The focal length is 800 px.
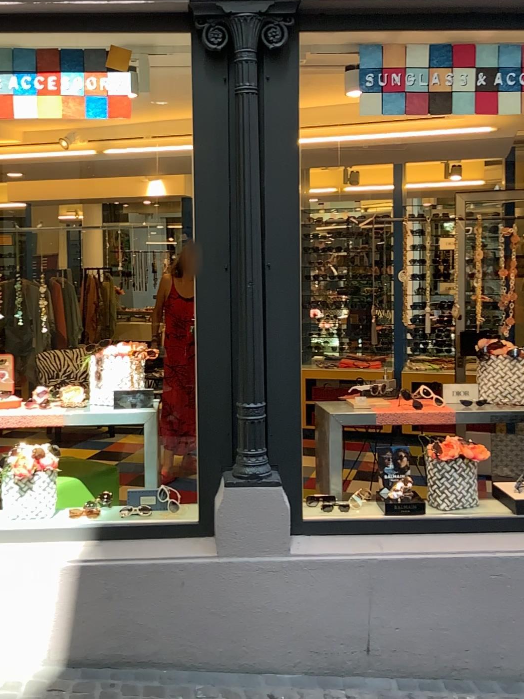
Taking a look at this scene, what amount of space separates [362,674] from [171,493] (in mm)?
1115

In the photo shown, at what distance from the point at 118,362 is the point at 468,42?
7.20ft

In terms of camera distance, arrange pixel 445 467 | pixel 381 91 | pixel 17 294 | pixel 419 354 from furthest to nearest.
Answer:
pixel 419 354 → pixel 17 294 → pixel 445 467 → pixel 381 91

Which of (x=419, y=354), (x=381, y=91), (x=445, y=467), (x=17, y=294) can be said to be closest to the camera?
(x=381, y=91)

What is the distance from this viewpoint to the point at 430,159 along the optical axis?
4.97m

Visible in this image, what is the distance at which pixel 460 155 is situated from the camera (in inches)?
195

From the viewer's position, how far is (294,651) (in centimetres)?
345

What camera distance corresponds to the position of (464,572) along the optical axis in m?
3.47

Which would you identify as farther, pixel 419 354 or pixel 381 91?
pixel 419 354

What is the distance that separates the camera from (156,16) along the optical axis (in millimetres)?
3170

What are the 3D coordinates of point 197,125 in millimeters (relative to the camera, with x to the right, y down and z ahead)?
(-273, -949, 3337)

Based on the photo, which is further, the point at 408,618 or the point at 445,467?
the point at 445,467

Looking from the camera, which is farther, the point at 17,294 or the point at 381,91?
the point at 17,294

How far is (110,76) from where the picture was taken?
3.27 metres

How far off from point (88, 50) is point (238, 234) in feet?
3.34

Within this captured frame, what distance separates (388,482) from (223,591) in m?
0.93

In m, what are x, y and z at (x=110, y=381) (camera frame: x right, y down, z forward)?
(-0.75, 0.16, 3.98)

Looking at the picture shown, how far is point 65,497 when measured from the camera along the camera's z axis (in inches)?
142

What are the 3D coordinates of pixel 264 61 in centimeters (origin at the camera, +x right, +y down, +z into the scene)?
(1, -119, 324)

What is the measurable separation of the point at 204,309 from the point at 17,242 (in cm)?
118

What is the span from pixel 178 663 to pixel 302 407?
1238 mm

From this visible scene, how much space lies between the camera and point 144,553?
11.0 feet

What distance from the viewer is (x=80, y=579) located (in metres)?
3.34
